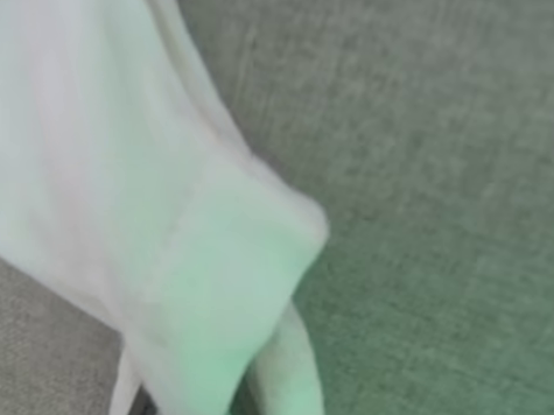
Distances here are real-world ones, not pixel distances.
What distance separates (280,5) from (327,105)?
0.052ft

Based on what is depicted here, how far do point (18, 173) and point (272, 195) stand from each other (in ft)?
0.119

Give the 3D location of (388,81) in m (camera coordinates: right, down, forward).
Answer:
(0.015, -0.018, 0.087)

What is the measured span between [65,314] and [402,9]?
7.5 cm

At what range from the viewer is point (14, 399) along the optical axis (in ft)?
0.364

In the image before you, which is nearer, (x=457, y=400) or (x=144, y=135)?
(x=144, y=135)

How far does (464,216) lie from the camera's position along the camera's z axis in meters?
0.089

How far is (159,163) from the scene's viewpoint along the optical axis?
7.4cm

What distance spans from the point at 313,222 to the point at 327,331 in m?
0.024

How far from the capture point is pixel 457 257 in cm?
9.1

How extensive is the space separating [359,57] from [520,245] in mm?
35

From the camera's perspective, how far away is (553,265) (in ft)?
0.292

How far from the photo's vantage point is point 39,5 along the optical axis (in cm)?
7.1

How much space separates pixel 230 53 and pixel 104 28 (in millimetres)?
23

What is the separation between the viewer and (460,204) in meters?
0.089

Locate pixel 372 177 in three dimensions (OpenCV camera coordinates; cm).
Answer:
(1.4, -0.4, 9.0)

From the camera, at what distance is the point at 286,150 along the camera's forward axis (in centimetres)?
9.1

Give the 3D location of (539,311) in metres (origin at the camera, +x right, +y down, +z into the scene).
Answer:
(0.038, 0.015, 0.090)

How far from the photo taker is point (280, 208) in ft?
0.263
